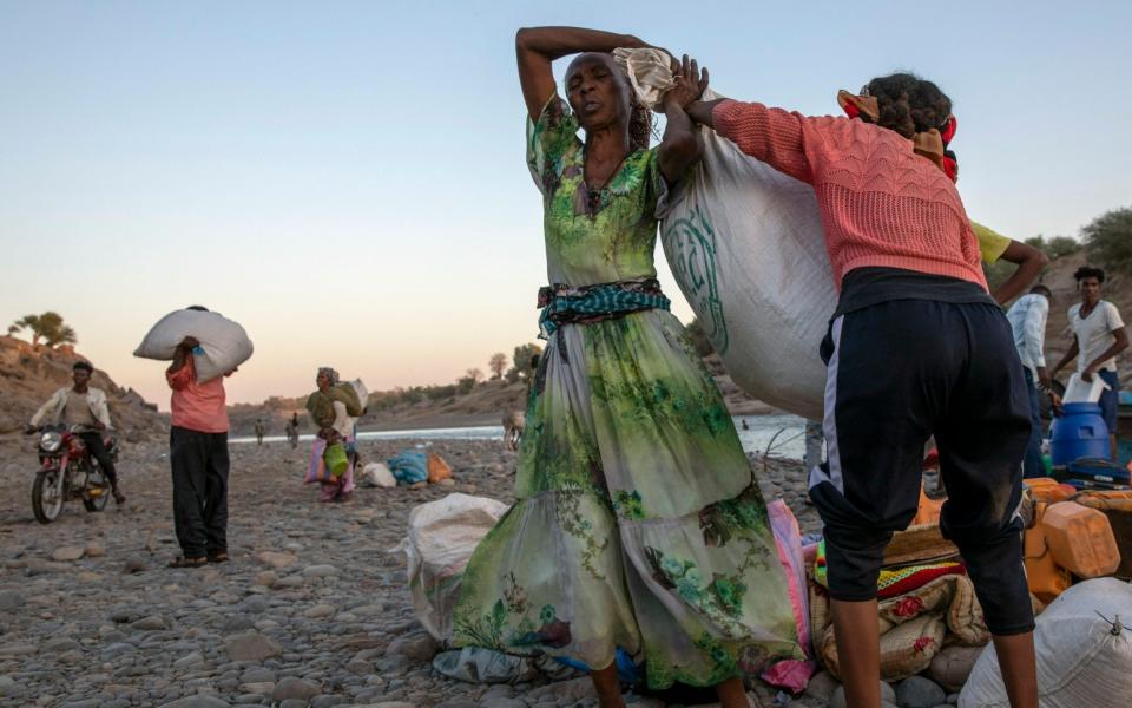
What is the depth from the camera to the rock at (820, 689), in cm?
285.2
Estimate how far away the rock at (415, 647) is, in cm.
362.9
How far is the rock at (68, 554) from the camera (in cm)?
706.2
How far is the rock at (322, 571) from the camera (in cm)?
589.5
